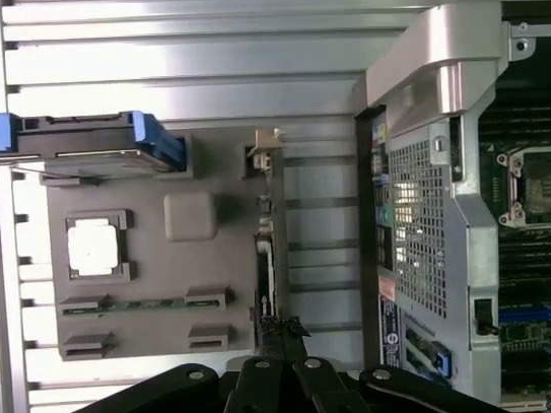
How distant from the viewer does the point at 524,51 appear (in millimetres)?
220

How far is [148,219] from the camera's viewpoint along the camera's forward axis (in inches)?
14.35

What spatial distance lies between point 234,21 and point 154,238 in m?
0.216

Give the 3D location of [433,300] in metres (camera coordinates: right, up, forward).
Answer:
(0.102, -0.061, 0.260)

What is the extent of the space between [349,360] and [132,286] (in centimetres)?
21.8

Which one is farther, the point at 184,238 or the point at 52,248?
the point at 52,248

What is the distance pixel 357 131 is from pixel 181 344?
0.830 ft

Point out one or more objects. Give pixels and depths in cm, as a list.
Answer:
- gpu [267, 252]: 29.7 cm
- bracket [265, 148]: 25.8 cm

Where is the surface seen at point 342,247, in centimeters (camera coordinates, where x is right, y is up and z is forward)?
(6.3, -3.9, 38.3)

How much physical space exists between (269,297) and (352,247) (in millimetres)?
119

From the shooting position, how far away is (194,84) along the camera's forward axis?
1.220 ft

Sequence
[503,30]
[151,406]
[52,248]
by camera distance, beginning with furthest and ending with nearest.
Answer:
1. [52,248]
2. [503,30]
3. [151,406]

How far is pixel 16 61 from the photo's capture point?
1.192 feet

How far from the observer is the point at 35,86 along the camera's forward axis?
365mm

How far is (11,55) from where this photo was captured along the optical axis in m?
0.363

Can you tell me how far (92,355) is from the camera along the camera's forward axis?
340 millimetres

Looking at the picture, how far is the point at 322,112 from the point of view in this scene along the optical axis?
37.9cm

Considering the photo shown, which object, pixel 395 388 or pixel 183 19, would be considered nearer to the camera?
pixel 395 388
